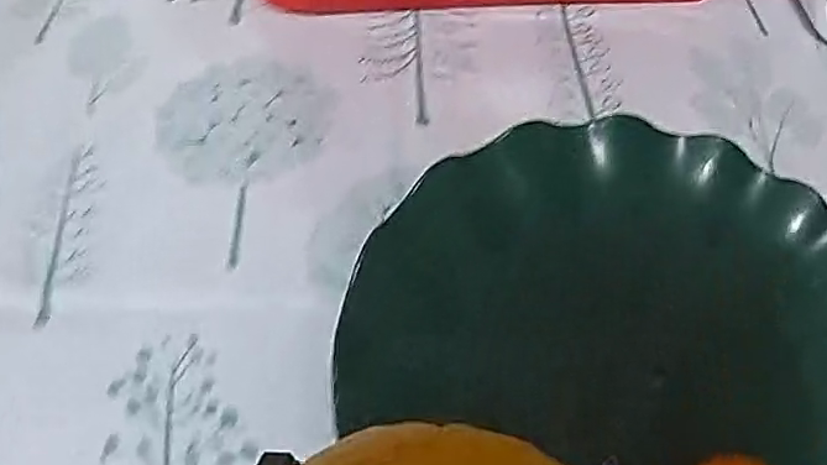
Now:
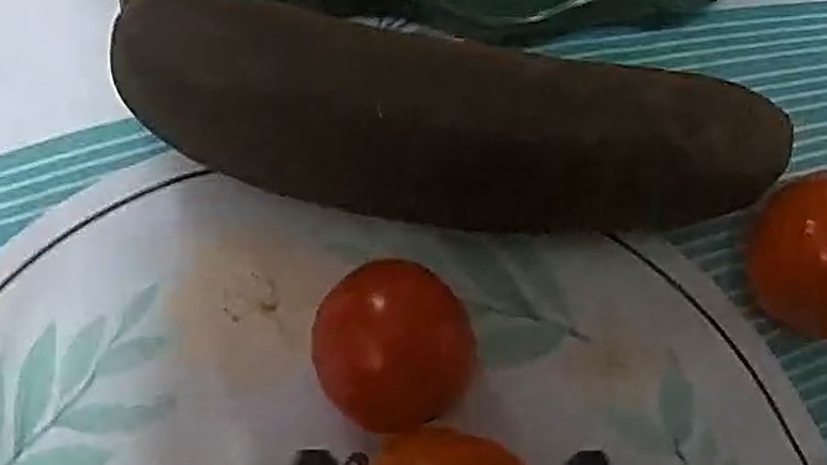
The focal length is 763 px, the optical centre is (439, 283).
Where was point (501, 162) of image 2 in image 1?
out of view
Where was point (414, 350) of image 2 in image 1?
out of view
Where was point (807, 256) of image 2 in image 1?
out of view
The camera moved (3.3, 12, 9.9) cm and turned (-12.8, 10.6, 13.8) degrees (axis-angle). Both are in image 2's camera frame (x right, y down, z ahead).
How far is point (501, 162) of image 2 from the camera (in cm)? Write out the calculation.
Same point in image 1: out of view, so can't triangulate
Estimated depth: about 12.8 cm
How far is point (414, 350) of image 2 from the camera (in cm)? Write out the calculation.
Same point in image 1: out of view, so can't triangulate
Estimated depth: about 11.8 cm
